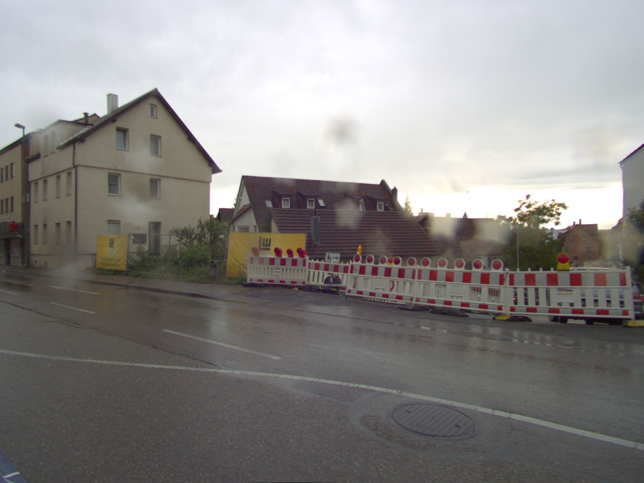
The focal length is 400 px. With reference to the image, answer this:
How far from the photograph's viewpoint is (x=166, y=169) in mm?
27219

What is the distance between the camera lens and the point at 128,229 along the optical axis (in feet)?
82.2

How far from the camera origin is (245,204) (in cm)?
4250

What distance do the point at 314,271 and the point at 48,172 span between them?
22.0 m

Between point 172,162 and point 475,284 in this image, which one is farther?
point 172,162

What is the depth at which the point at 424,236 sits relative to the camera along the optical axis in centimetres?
2889

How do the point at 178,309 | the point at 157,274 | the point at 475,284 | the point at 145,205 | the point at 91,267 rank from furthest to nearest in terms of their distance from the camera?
the point at 178,309 > the point at 145,205 > the point at 91,267 > the point at 157,274 > the point at 475,284

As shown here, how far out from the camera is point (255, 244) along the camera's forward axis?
50.3 feet

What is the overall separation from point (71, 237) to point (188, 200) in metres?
8.06

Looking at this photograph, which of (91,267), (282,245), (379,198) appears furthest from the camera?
(379,198)

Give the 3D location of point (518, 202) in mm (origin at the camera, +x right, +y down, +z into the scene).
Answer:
(22886, -4444, 48371)

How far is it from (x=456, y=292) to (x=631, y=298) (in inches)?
192

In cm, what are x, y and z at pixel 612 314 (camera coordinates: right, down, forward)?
(555, 136, 807)

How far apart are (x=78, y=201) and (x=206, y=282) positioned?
12649mm

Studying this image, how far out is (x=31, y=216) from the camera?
2802 cm

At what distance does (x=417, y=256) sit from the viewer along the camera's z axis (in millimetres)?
26729

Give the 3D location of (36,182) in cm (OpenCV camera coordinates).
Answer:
(-2043, -407, 2753)

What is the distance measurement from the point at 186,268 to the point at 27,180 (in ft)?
61.4

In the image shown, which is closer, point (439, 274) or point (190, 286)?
point (439, 274)

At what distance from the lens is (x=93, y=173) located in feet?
76.8

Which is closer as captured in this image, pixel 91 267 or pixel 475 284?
pixel 475 284

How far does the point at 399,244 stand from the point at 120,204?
59.7ft

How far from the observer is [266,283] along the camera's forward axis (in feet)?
45.2
